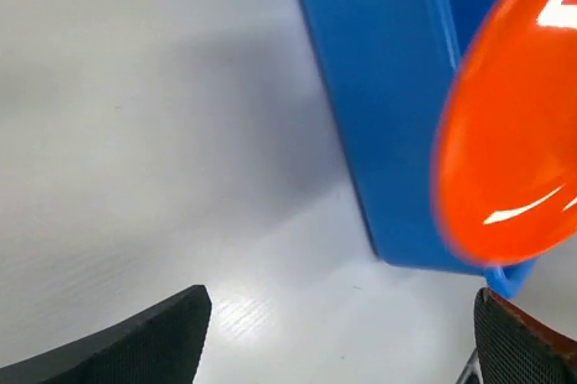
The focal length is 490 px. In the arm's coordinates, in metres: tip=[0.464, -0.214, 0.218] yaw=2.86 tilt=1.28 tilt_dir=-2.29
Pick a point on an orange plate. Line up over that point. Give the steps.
Orange plate: at (529, 160)
Going straight down, the gripper lands at: (50, 304)
Offset right in the picture ≈ 0.102 m
Offset up in the picture ≈ 0.066 m
Picture right, in the arm's axes = (cos(yaw), sin(yaw)) = (cos(2.86), sin(2.86)) = (-0.961, 0.278)
Picture up, in the arm's axes = (-sin(yaw), cos(yaw)) = (-0.278, -0.961)
Move = offset right × picture right + offset up × picture up = 0.102 × (-0.961, 0.278) + 0.066 × (-0.278, -0.961) = (-0.116, -0.035) m
Goal = tip + move = (0.464, -0.214) + (-0.116, -0.035) = (0.348, -0.249) m
Length of the move = √((-0.116)² + (-0.035)²) = 0.121 m
Already lined up (within 0.02 m)? 0.121 ≥ 0.02, so no
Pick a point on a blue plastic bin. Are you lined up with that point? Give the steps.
Blue plastic bin: at (391, 24)
Going straight down, the gripper lands at: (50, 304)
Offset right in the picture ≈ 0.188 m
Offset up in the picture ≈ 0.230 m
Picture right, in the arm's axes = (cos(yaw), sin(yaw)) = (cos(2.86), sin(2.86)) = (-0.961, 0.278)
Picture up, in the arm's axes = (-sin(yaw), cos(yaw)) = (-0.278, -0.961)
Move = offset right × picture right + offset up × picture up = 0.188 × (-0.961, 0.278) + 0.230 × (-0.278, -0.961) = (-0.245, -0.169) m
Goal = tip + move = (0.464, -0.214) + (-0.245, -0.169) = (0.219, -0.383) m
Length of the move = √((-0.245)² + (-0.169)²) = 0.298 m
Lined up (within 0.02 m)? 0.298 ≥ 0.02, so no
